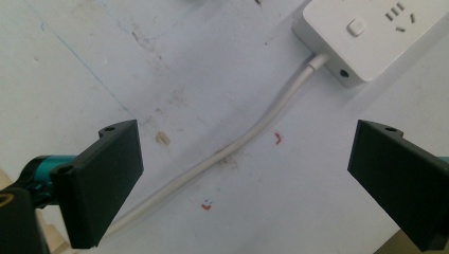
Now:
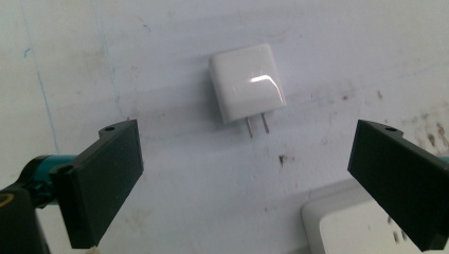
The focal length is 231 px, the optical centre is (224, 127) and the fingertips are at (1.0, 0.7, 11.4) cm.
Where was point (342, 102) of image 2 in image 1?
out of view
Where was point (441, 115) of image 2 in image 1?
out of view
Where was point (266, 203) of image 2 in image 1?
[264, 39]
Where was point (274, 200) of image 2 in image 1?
[269, 33]
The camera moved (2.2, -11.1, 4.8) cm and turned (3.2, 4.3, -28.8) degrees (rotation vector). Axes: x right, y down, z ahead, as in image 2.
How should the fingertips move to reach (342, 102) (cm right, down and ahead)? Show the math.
Match in image 1: out of view, so can't triangulate
Depth ≈ 19.6 cm
Right of the camera = (x - centre x) × depth / focal length = (342 - 224) × 19.6 / 231 = 10.0 cm
Down from the camera = (y - centre y) × depth / focal length = (102 - 127) × 19.6 / 231 = -2.1 cm
From the fingertips = (right, down, depth) - fingertips = (10.0, -2.1, 19.6) - (1.0, 0.7, 11.4) = (9.0, -2.8, 8.2) cm
Would the fingertips close on that exact spot? no
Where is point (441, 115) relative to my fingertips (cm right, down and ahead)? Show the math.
Match in image 1: out of view, so can't triangulate
Depth ≈ 20.3 cm
Right of the camera = (x - centre x) × depth / focal length = (441 - 224) × 20.3 / 231 = 19.1 cm
Down from the camera = (y - centre y) × depth / focal length = (115 - 127) × 20.3 / 231 = -1.1 cm
From the fingertips = (right, down, depth) - fingertips = (19.1, -1.1, 20.3) - (1.0, 0.7, 11.4) = (18.1, -1.8, 8.9) cm
Would the fingertips close on that exact spot? no
